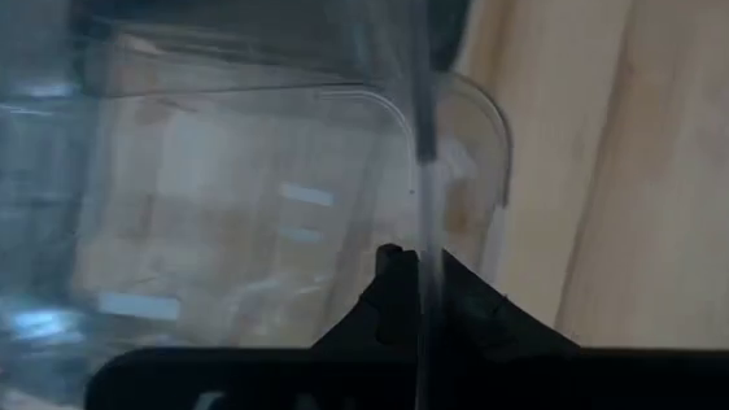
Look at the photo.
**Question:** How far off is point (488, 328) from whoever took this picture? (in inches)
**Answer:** About 2.5 in.

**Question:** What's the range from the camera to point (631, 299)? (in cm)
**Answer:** About 26.4 cm from the camera.

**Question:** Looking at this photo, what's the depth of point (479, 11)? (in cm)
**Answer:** Estimated at 28.5 cm.

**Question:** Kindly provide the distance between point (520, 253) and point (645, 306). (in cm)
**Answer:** About 8.5 cm apart.

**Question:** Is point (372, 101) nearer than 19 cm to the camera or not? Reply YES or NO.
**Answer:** NO

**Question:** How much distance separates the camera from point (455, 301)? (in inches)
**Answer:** Roughly 2.9 in from the viewpoint.

